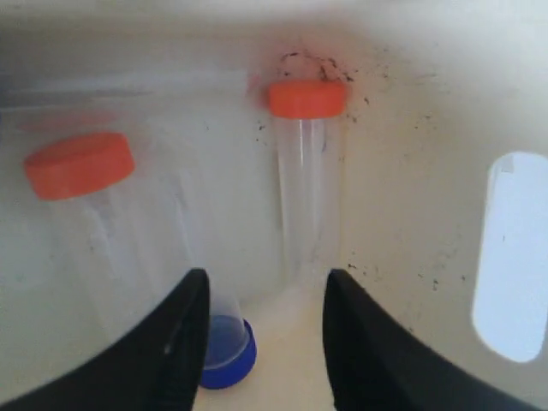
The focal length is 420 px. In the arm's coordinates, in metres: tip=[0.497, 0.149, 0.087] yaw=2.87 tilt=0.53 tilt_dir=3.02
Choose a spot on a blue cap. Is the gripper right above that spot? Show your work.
Blue cap: pixel (221, 377)
Going straight down, the gripper lands at: (172, 210)
Error right in the image ≈ 0.009 m
Error up in the image ≈ -0.069 m
Image right, in the arm's axes = (cos(yaw), sin(yaw)) = (cos(2.87), sin(2.87)) = (-0.963, 0.268)
Image up, in the arm's axes = (-sin(yaw), cos(yaw)) = (-0.268, -0.963)
Move = error right × image right + error up × image up = 0.009 × (-0.963, 0.268) + (-0.069) × (-0.268, -0.963) = (0.010, 0.069) m
Target = tip + move = (0.497, 0.149) + (0.010, 0.069) = (0.507, 0.218) m
Length of the move = √(0.010² + 0.069²) = 0.070 m
Lined up (within 0.02 m)? 0.070 ≥ 0.02, so no
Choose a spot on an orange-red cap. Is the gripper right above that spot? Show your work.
Orange-red cap: pixel (77, 166)
Going straight down, the gripper lands at: (172, 210)
Error right in the image ≈ -0.039 m
Error up in the image ≈ 0.030 m
Image right, in the arm's axes = (cos(yaw), sin(yaw)) = (cos(2.87), sin(2.87)) = (-0.963, 0.268)
Image up, in the arm's axes = (-sin(yaw), cos(yaw)) = (-0.268, -0.963)
Move = error right × image right + error up × image up = -0.039 × (-0.963, 0.268) + 0.030 × (-0.268, -0.963) = (0.030, -0.039) m
Target = tip + move = (0.497, 0.149) + (0.030, -0.039) = (0.527, 0.110) m
Length of the move = √(0.030² + (-0.039)²) = 0.049 m
Lined up (within 0.02 m)? 0.049 ≥ 0.02, so no
